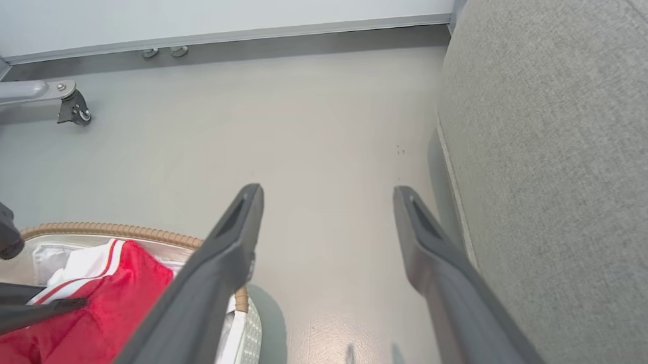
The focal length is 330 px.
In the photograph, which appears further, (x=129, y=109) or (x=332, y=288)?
(x=129, y=109)

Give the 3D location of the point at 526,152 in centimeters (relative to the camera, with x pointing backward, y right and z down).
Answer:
(-20.9, 13.0, -1.9)

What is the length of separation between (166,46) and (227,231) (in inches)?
26.41

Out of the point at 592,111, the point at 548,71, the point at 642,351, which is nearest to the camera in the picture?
the point at 642,351

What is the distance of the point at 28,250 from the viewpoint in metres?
0.334

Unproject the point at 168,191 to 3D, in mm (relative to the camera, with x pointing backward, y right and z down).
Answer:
(-521, -252, 15)

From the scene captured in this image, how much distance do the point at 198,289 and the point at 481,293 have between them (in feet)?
0.199

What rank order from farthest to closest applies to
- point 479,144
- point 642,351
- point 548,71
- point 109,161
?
point 109,161, point 479,144, point 548,71, point 642,351

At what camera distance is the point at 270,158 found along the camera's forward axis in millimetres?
536

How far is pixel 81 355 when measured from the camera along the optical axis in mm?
281

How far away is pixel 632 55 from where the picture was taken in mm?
157

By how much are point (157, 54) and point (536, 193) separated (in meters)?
0.788

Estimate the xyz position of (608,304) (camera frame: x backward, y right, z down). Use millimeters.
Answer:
(-151, 131, 57)

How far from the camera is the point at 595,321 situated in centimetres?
15.8

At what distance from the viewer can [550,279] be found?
0.189 meters

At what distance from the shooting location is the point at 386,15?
57.5 cm

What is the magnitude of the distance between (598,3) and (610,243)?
0.440 ft

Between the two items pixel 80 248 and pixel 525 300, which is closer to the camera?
pixel 525 300

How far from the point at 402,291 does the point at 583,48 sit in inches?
12.51

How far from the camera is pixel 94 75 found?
70.1 cm

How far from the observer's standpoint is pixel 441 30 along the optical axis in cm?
66.4

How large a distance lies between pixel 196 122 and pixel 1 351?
16.29 inches

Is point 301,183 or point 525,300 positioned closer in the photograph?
point 525,300
